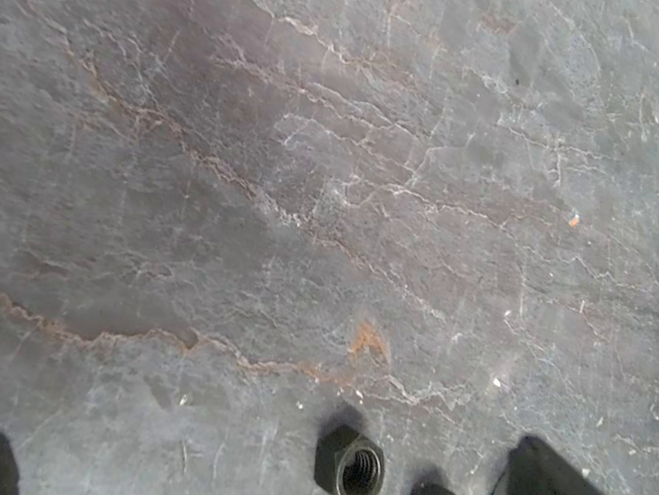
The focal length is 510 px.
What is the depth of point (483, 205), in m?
0.224
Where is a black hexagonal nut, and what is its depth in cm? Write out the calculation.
Pixel: (349, 456)
Edges: (319, 442), (379, 490)
Span in pixels = √((379 − 319)² + (490 − 442)²) = 77 px
True span ≈ 2.5 cm
Depth = focal length × true span ÷ span in pixels = 510 × 2.5 ÷ 77 = 16.6 cm
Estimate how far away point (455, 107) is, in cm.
22.1
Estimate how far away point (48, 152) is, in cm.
14.2
